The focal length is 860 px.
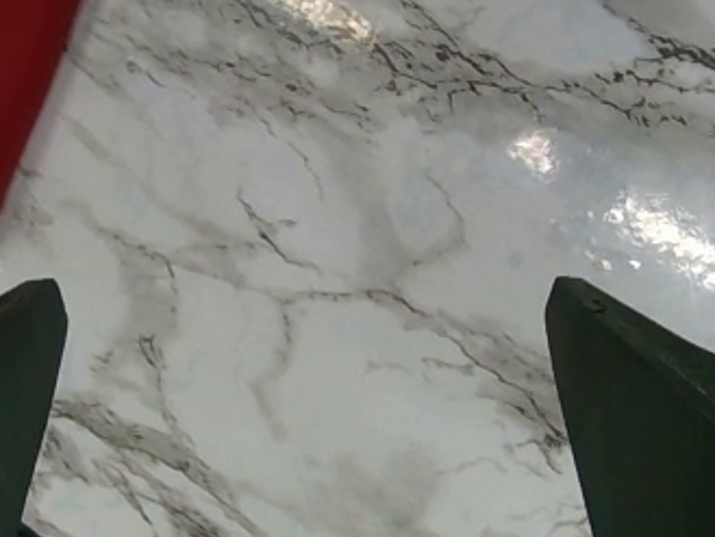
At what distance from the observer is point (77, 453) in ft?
1.105

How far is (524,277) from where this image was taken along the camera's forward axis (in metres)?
0.245

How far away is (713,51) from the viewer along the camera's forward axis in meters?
0.202

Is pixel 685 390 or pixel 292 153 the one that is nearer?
pixel 685 390

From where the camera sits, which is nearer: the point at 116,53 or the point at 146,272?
the point at 116,53

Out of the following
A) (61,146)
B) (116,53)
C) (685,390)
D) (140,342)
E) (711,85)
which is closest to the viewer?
(685,390)

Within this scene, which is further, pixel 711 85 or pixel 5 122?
pixel 5 122

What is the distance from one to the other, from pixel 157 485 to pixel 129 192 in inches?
4.77

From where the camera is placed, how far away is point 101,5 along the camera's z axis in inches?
9.66

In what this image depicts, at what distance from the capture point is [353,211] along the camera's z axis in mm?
252

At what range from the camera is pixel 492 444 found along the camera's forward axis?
0.900 feet

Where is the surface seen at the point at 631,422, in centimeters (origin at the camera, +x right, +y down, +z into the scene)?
(3.5, 1.9, 11.1)

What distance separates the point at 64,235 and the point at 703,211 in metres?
0.202

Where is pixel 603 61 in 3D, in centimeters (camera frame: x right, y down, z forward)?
(6.1, -5.2, 21.1)

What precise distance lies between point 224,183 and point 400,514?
12.8 centimetres

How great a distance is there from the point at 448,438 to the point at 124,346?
117 millimetres

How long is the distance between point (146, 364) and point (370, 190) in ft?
0.368

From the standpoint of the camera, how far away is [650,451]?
105 mm

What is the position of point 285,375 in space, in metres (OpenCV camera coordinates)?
(-0.024, 0.035, 0.287)

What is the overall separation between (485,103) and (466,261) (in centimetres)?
4.8

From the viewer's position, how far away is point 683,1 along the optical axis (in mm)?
199

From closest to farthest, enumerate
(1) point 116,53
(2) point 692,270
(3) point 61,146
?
(2) point 692,270, (1) point 116,53, (3) point 61,146

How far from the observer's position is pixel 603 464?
124 millimetres
